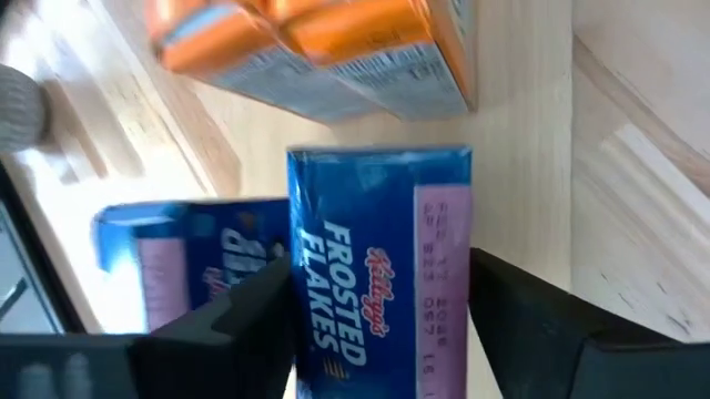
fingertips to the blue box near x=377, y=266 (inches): 1.3
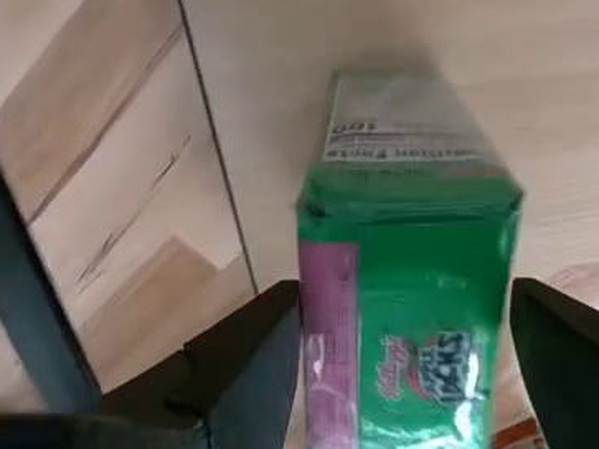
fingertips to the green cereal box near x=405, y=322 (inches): 0.3
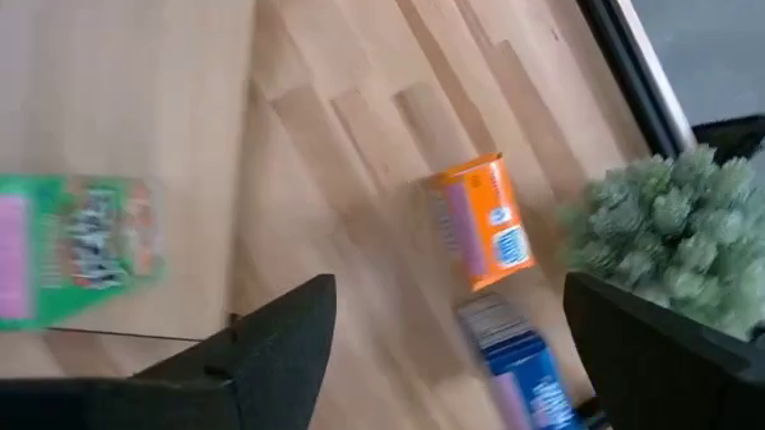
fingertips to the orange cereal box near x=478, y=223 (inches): 5.2
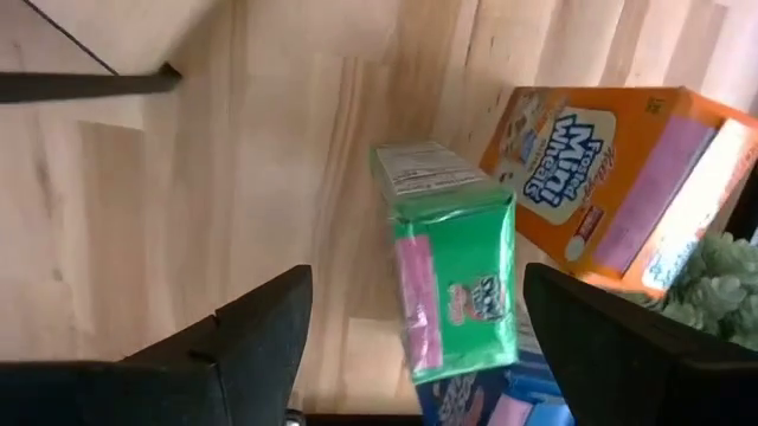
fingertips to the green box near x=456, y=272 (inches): 0.7
